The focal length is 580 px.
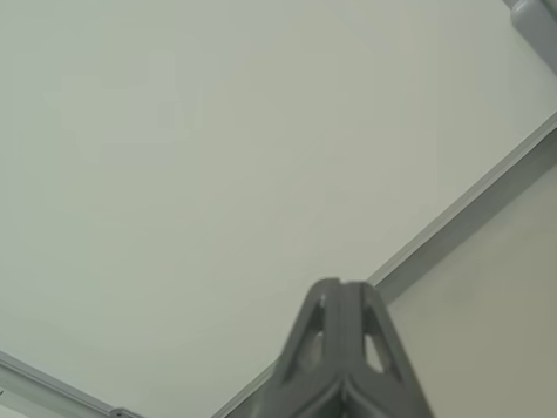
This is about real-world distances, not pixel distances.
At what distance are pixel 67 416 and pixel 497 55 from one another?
87.4 centimetres

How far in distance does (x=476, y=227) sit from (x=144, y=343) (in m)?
0.591

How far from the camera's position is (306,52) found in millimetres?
757

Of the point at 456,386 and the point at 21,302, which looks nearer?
the point at 456,386

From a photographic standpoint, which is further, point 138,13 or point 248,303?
point 248,303

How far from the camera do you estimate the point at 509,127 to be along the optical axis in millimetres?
795

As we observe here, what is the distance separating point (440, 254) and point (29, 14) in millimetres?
676

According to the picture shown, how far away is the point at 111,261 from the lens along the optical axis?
0.919m

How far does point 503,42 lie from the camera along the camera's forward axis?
74.1 centimetres

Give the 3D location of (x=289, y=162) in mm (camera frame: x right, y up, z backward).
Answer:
(15, 65, -832)

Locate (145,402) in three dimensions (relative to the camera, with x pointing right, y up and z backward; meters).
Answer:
(-0.247, -0.361, -1.068)

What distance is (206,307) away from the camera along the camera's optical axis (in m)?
0.961

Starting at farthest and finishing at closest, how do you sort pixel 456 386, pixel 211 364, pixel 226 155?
pixel 211 364 → pixel 226 155 → pixel 456 386

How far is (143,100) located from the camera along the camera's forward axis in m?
0.794

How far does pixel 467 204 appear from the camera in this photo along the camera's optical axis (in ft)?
2.788

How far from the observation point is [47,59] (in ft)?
2.529

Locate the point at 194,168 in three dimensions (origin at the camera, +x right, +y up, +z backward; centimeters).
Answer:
(-12.0, 5.6, -84.0)

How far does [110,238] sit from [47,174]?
0.426ft

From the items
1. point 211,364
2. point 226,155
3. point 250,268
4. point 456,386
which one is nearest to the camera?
point 456,386

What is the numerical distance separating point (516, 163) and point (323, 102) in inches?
13.23

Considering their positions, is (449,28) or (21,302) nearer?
(449,28)

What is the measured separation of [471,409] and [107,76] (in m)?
0.633

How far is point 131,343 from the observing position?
999mm
